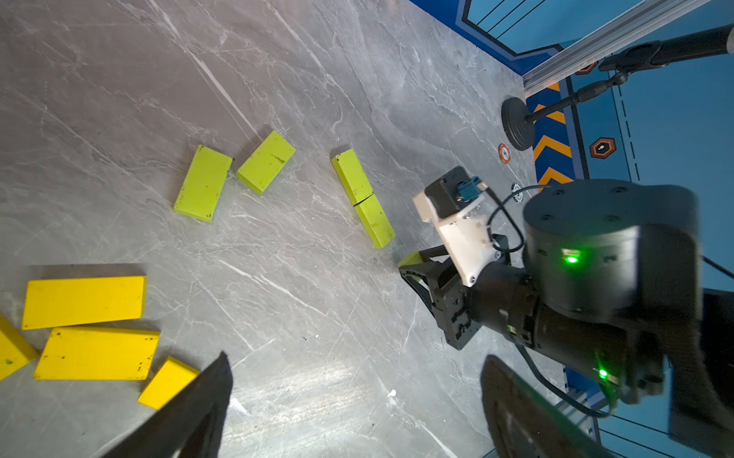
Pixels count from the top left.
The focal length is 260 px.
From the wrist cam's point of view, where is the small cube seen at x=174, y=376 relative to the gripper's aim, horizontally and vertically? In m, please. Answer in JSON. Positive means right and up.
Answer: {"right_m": -0.143, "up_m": -0.100}
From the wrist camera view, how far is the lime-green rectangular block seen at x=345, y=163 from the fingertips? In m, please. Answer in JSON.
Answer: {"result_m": 0.249}
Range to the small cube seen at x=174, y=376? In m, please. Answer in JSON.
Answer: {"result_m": 0.200}
